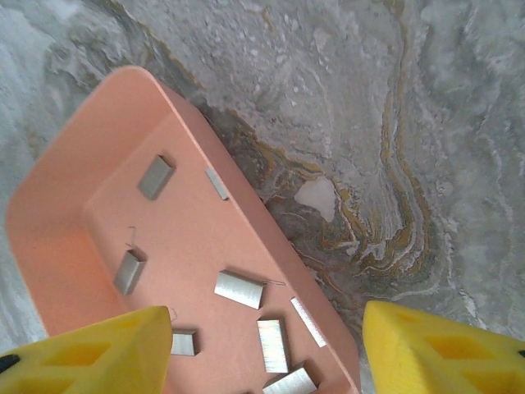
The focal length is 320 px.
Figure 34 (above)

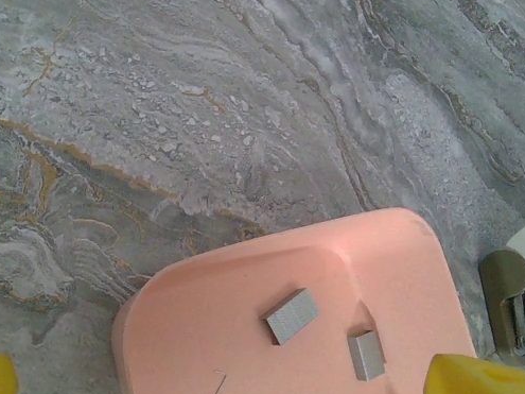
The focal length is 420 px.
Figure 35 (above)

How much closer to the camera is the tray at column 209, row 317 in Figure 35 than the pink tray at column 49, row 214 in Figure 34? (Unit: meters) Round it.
0.03 m
